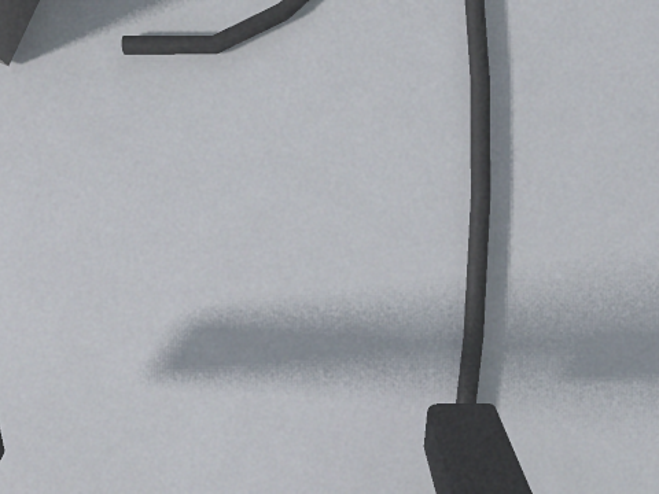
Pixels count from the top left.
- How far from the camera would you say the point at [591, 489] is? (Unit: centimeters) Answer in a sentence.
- I'd say 11.9 cm.
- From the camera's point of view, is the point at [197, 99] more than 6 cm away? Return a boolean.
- true
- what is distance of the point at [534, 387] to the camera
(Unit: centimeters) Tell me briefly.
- 12.1 cm from the camera.
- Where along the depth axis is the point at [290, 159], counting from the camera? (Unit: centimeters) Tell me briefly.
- Maybe 12.3 cm.
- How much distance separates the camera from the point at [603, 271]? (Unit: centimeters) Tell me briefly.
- Around 12.3 cm.
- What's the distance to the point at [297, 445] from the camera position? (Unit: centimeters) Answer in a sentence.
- That's 11.9 cm.
